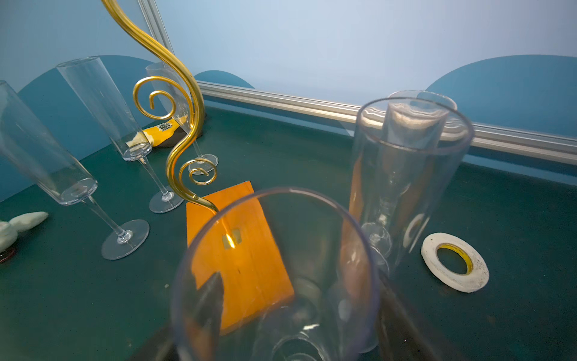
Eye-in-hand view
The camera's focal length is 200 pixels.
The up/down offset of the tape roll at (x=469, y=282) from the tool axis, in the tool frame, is 143 mm down.
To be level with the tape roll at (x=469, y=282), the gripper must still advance 95 mm.
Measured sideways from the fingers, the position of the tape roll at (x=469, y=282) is 220 mm to the right.
